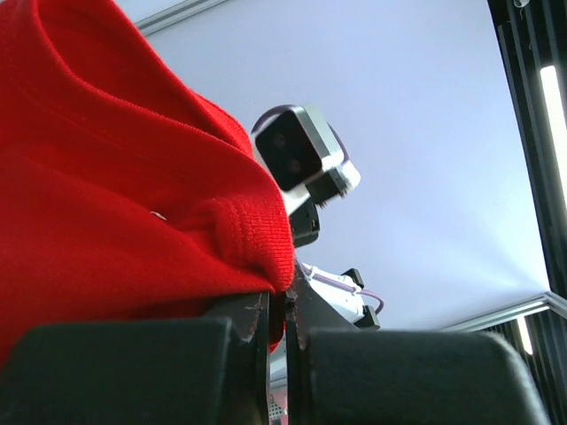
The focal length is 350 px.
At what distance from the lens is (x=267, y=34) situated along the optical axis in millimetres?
830

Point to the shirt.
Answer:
(116,196)

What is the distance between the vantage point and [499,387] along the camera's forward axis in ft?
0.10

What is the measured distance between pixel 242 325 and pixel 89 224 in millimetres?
61

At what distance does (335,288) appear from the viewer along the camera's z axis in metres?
0.45

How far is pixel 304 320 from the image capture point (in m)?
0.08

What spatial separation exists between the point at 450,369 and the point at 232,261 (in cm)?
7.7

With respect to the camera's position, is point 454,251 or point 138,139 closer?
point 138,139

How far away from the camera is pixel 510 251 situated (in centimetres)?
91.6

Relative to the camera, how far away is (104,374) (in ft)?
0.10

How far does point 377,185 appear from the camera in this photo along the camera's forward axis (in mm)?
893

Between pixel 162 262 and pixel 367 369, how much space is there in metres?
0.08

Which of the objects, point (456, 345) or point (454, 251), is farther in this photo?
point (454, 251)

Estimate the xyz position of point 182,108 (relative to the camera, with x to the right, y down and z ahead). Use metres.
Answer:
(-0.036, -0.038, 0.123)

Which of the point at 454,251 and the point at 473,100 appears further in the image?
the point at 454,251

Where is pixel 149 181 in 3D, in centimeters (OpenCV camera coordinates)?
(-4.7, -1.2, 12.0)

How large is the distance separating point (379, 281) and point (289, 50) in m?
0.65

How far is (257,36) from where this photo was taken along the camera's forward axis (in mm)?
831
